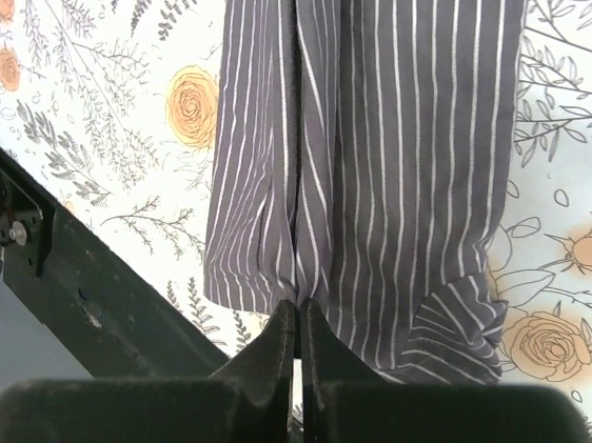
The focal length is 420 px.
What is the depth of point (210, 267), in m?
0.218
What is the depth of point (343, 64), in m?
0.156
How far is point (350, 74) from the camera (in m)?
0.156
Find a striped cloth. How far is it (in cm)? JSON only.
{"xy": [364, 126], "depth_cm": 16.0}
